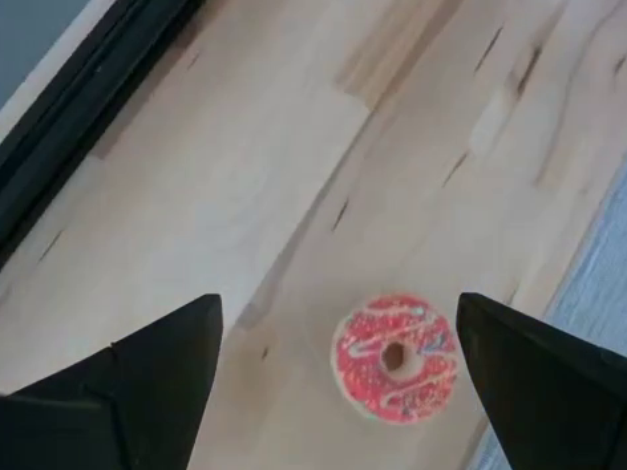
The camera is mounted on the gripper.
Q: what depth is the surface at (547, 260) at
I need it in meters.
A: Roughly 0.194 meters.
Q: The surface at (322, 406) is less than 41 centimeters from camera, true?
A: Yes.
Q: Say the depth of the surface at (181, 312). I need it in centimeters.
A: Roughly 9.2 centimeters.
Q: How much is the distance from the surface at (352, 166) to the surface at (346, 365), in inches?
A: Roughly 3.6 inches.
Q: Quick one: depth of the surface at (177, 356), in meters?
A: Roughly 0.077 meters.
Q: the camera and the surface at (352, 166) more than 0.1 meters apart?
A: Yes.
